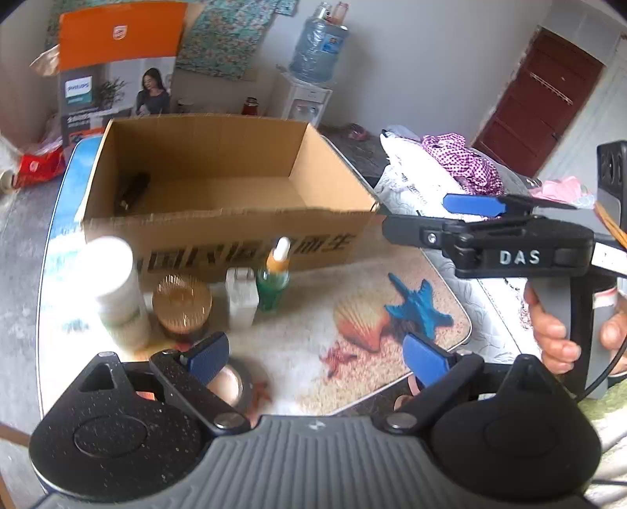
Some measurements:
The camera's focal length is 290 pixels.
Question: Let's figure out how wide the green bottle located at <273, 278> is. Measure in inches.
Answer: It's about 1.3 in across.

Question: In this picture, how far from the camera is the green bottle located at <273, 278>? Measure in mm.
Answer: 289 mm, roughly.

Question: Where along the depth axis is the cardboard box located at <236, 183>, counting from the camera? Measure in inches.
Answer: Around 18.1 in.

